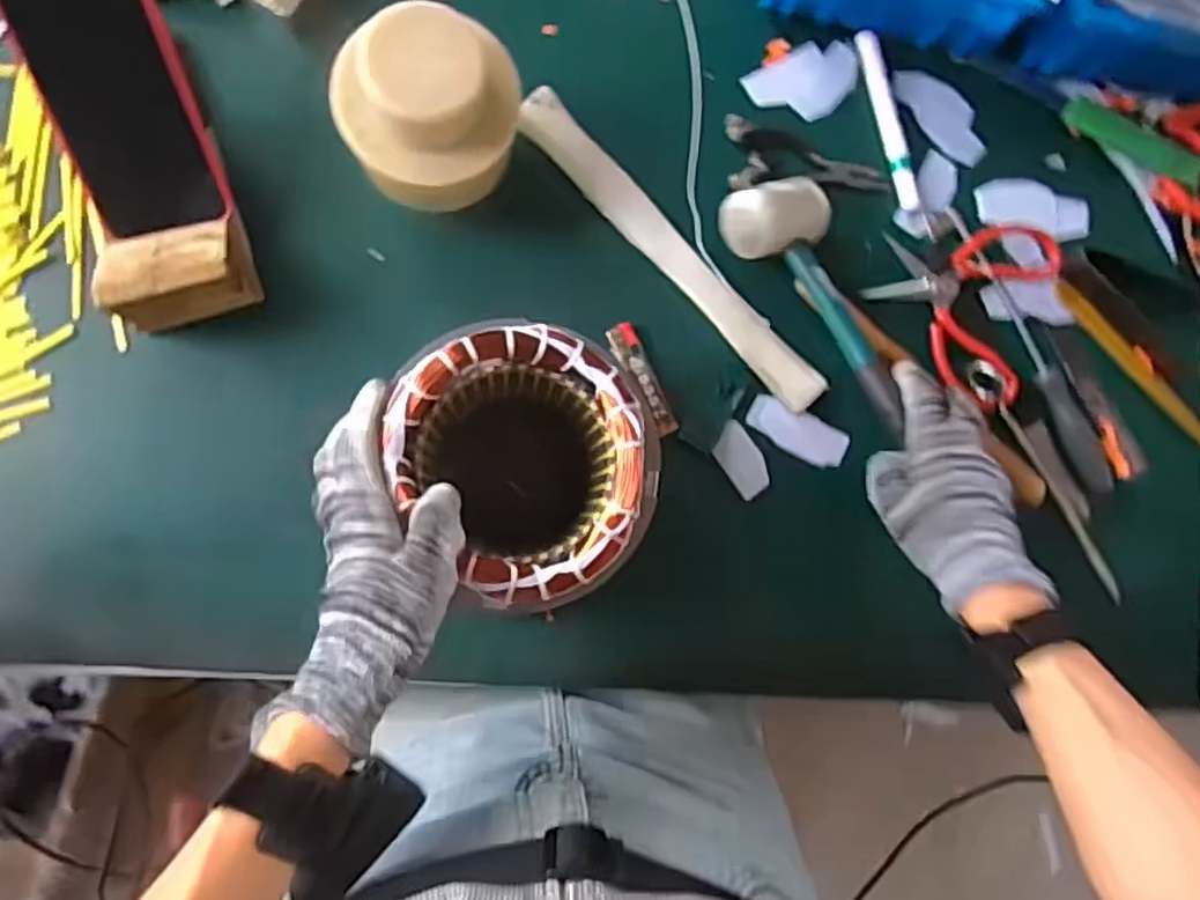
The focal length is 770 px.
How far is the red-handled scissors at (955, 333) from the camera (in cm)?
59.8
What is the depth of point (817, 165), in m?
0.594
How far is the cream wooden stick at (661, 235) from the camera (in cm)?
57.3
